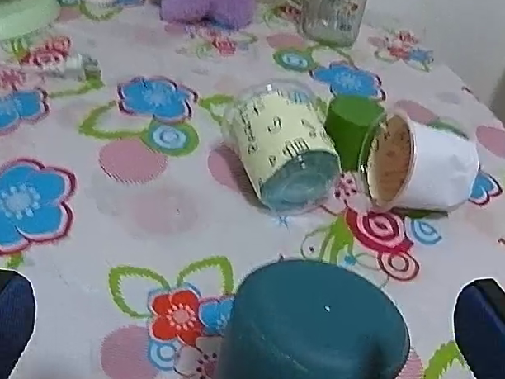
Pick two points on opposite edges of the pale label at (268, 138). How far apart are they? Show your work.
Physical size ≈ 6.1 cm
Edges: (239, 153), (317, 114)
Apparent size = sqrt((317 - 239)^2 + (153 - 114)^2) = 87 px
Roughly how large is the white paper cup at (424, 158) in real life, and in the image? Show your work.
Physical size ≈ 6.4 cm
Edges: (406, 210), (436, 127)
Apparent size = sqrt((436 - 406)^2 + (210 - 127)^2) = 88 px
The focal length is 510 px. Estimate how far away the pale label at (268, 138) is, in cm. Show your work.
Depth = focal length * physical size / apparent size = 510 * 6.1 / 87 = 35.8 cm
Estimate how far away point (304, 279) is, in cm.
17.3
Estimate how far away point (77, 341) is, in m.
0.250
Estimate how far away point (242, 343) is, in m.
0.158
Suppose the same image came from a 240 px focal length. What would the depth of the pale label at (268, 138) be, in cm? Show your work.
Depth = focal length * physical size / apparent size = 240 * 6.1 / 87 = 16.8 cm
